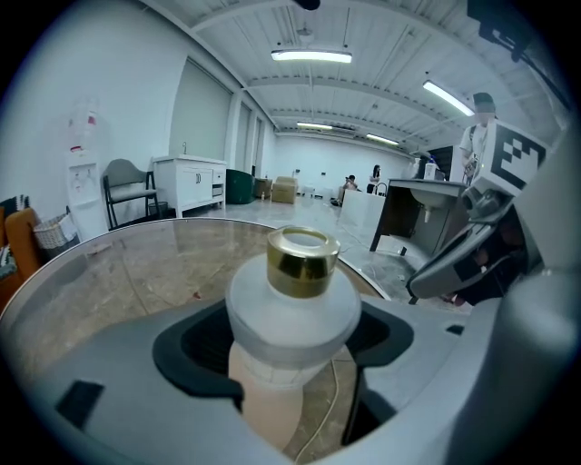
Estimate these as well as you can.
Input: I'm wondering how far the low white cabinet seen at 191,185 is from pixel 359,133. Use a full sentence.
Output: In the real scene, pixel 359,133 and the low white cabinet seen at 191,185 are separated by 5.44 meters, point to point.
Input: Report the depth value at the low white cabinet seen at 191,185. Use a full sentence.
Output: From the viewpoint of this photo, the low white cabinet seen at 191,185 is 1.41 meters away.
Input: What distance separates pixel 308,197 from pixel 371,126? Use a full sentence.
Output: The distance from pixel 308,197 to pixel 371,126 is 3.39 meters.
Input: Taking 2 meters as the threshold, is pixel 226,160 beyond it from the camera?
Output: yes
